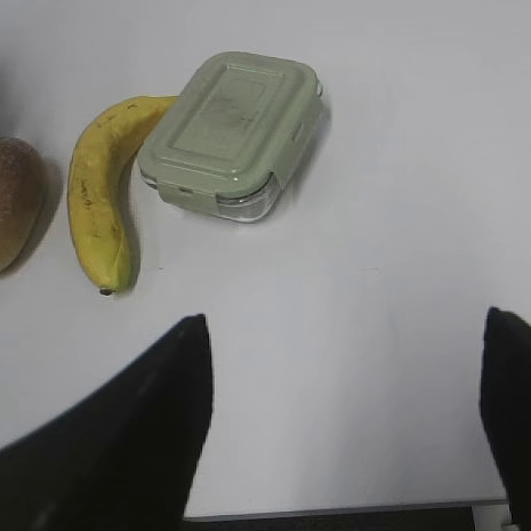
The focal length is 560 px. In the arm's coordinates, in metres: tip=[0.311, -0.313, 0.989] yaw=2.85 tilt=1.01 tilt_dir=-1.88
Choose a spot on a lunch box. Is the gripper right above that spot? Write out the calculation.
Lunch box: pixel (232, 134)
Going straight down, the gripper lands at: (334, 508)
Error right in the image ≈ -0.071 m
Error up in the image ≈ 0.236 m
Image right, in the arm's axes = (cos(yaw), sin(yaw)) = (cos(2.85), sin(2.85)) = (-0.958, 0.287)
Image up, in the arm's axes = (-sin(yaw), cos(yaw)) = (-0.287, -0.958)
Move = error right × image right + error up × image up = -0.071 × (-0.958, 0.287) + 0.236 × (-0.287, -0.958) = (0.000, -0.246) m
Target = tip + move = (0.311, -0.313) + (0.000, -0.246) = (0.311, -0.559) m
Distance to move = √(0.000² + (-0.246)²) = 0.246 m
Lined up (within 0.02 m)? 0.246 ≥ 0.02, so no
